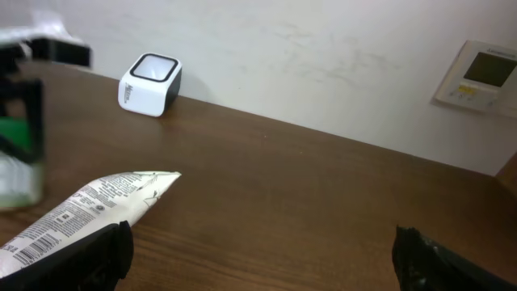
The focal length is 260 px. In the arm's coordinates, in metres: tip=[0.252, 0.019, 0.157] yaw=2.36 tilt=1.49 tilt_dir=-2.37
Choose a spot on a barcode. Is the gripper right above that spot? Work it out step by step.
Barcode: at (45, 242)
Spot straight below the gripper: below the picture
Offset right in the picture ≈ -0.143 m
Offset up in the picture ≈ 0.073 m
Picture right, in the arm's axes = (cos(yaw), sin(yaw)) = (cos(2.36), sin(2.36)) = (-0.710, 0.704)
Picture up, in the arm's axes = (-sin(yaw), cos(yaw)) = (-0.704, -0.710)
Move = offset right · picture right + offset up · picture up = -0.143 · (-0.710, 0.704) + 0.073 · (-0.704, -0.710) = (0.050, -0.153) m
Goal = tip + move = (0.252, 0.019) + (0.050, -0.153) = (0.302, -0.134) m
Length of the move = √(0.050² + (-0.153)²) = 0.161 m
Lined up (within 0.02 m)? 0.161 ≥ 0.02, so no
